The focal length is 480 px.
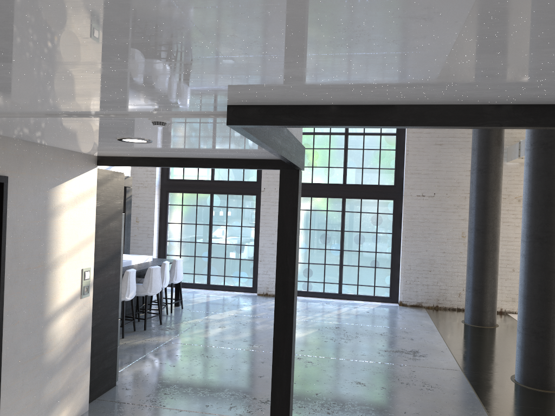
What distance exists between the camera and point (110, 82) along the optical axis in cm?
169

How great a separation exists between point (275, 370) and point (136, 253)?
7904 mm

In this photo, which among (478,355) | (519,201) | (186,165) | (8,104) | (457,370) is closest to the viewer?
(8,104)

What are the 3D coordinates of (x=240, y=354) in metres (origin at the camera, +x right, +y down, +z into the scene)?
(-0.47, 1.79, 6.17)

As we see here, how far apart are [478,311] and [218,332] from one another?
4.51 m

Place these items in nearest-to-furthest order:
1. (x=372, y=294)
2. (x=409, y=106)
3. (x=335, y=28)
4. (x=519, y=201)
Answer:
(x=335, y=28), (x=409, y=106), (x=519, y=201), (x=372, y=294)

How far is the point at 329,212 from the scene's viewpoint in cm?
1055

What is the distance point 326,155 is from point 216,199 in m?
2.69

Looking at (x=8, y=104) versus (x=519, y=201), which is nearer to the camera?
(x=8, y=104)

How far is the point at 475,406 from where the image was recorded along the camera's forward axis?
187 inches

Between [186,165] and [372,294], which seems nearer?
[186,165]

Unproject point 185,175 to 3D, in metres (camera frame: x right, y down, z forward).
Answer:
(-2.15, -0.92, 11.18)

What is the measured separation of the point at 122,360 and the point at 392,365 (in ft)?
10.8

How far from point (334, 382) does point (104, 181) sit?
3210mm

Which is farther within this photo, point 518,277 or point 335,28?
point 518,277

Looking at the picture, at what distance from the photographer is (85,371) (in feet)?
13.9

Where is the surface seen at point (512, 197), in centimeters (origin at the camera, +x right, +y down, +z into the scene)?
(468, -35, 954)

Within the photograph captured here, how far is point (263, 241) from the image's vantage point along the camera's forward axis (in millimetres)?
10503

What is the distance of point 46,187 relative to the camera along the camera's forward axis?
3.63 meters

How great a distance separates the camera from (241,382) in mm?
5163

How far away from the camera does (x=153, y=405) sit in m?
4.48

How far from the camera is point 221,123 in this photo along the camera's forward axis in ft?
7.95

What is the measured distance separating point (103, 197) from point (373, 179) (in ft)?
22.7
